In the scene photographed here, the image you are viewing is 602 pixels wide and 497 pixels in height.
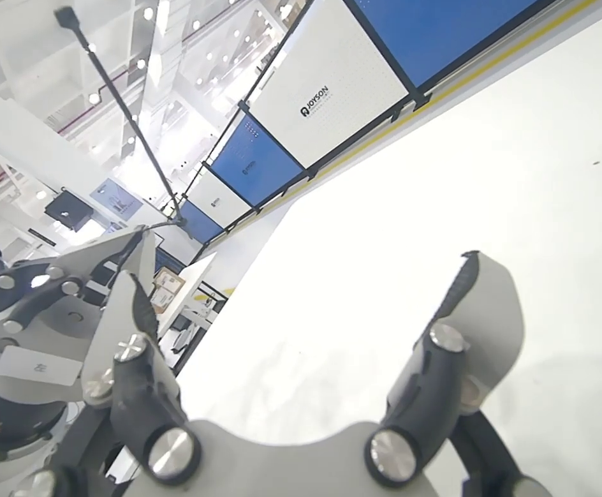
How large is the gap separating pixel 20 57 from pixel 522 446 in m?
6.75

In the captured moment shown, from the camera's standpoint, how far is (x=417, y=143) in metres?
0.42

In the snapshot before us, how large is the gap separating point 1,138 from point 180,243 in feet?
9.04

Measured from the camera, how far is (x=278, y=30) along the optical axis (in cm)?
616.6

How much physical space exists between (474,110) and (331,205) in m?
0.23

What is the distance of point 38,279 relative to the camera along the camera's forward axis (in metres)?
0.16

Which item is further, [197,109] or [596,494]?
[197,109]

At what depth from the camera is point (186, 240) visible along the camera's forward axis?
508.0 cm

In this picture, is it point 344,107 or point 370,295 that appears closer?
point 370,295

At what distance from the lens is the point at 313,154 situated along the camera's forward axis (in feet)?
9.92

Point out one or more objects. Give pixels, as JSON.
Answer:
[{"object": "thin black zip tie", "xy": [128, 108]}]

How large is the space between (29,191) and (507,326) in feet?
23.28

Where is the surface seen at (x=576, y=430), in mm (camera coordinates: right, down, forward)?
(118, 78, 123)

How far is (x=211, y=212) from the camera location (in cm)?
455.5

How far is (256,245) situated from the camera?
3.14 m

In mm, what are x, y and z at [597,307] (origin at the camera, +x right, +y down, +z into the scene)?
(149, 30, 148)

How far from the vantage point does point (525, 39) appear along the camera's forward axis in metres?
1.61

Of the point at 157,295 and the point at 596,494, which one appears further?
the point at 157,295
